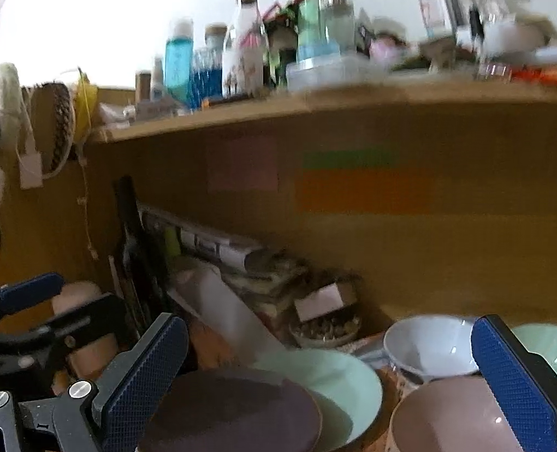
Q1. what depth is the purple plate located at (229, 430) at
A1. Somewhere near 29.9 cm.

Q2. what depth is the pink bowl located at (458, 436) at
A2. Somewhere near 26.0 cm.

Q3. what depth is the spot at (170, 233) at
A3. Somewhere near 47.1 cm.

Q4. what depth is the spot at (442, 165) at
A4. Somewhere near 40.6 cm.

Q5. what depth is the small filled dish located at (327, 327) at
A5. Somewhere near 45.3 cm.

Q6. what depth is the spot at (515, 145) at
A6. Somewhere near 34.8 cm.

